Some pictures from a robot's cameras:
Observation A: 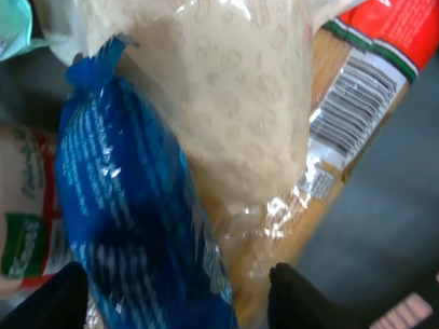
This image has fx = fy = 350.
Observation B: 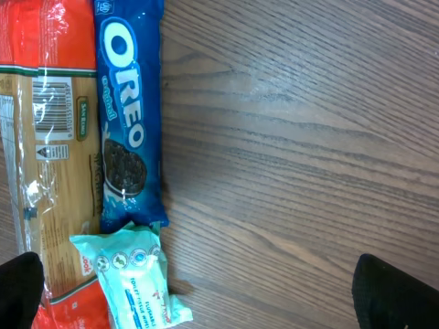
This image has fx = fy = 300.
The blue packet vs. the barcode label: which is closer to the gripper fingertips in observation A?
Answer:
blue packet
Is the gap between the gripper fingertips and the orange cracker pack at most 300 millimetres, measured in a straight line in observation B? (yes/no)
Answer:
yes
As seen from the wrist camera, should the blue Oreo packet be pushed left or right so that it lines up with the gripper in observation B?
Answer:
right
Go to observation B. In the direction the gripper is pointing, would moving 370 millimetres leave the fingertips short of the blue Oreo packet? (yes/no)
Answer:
no
